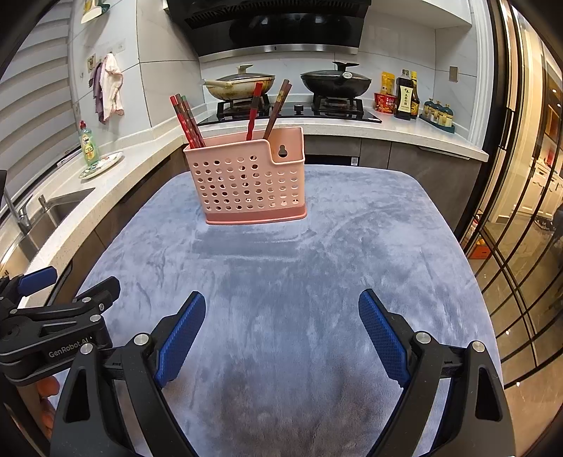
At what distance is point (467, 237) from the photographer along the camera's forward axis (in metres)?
0.891

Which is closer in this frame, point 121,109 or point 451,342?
point 451,342

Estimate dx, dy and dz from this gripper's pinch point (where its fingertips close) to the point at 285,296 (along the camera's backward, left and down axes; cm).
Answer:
(-13.2, -0.2, 3.7)

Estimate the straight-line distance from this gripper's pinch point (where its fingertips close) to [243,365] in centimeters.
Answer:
12.9

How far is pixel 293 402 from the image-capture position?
16.6 cm

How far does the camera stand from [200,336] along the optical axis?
8.84 inches

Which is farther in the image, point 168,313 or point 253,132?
point 253,132

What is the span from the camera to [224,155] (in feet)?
0.966

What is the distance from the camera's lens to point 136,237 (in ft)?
1.227

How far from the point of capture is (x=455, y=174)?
70.8cm

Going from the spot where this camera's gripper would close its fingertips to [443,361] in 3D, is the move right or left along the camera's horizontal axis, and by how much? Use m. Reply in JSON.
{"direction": "right", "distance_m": 0.062}

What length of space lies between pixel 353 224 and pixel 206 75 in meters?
1.287

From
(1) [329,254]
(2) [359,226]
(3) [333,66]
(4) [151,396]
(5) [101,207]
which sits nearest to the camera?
(4) [151,396]

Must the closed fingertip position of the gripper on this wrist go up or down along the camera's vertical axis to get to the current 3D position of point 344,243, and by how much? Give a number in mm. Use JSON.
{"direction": "up", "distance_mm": 26}

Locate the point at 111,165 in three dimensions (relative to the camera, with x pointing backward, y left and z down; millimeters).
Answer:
(-563, 602, -249)

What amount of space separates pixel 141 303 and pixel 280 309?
20.2cm

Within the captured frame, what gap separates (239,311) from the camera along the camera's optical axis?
249 mm

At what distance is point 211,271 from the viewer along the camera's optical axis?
29.9cm

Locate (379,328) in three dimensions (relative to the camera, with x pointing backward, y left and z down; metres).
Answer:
(-0.090, -0.046, 0.044)

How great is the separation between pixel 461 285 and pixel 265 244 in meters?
0.313

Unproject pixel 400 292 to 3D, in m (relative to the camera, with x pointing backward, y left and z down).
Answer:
(-0.246, -0.152, 0.073)

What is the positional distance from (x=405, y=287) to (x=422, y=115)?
1.258 m

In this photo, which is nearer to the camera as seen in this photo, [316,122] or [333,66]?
[316,122]

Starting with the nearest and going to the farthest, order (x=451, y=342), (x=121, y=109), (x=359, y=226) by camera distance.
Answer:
(x=451, y=342) → (x=359, y=226) → (x=121, y=109)

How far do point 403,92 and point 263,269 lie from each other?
1.046 meters

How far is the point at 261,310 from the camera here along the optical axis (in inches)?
9.84

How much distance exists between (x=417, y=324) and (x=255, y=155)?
0.310m
